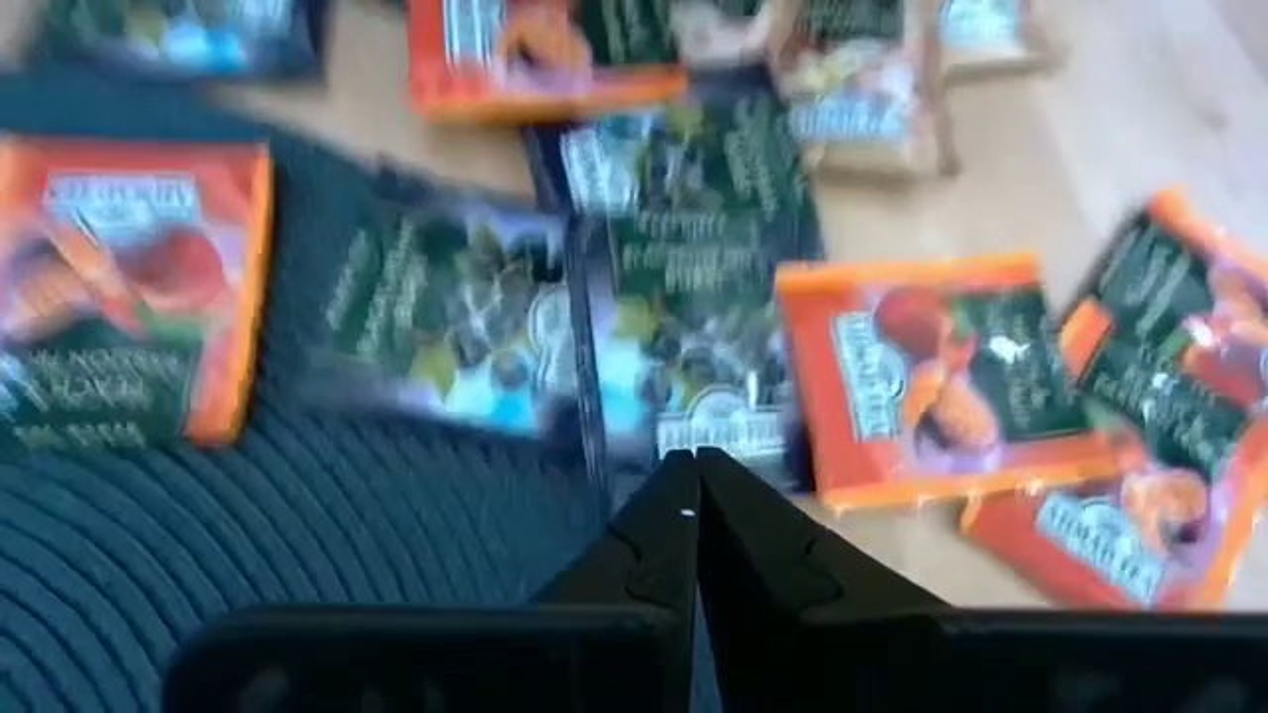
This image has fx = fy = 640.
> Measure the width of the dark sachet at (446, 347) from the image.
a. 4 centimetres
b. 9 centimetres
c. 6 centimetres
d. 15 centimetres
c. 6 centimetres
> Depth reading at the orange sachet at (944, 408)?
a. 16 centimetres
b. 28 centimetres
a. 16 centimetres
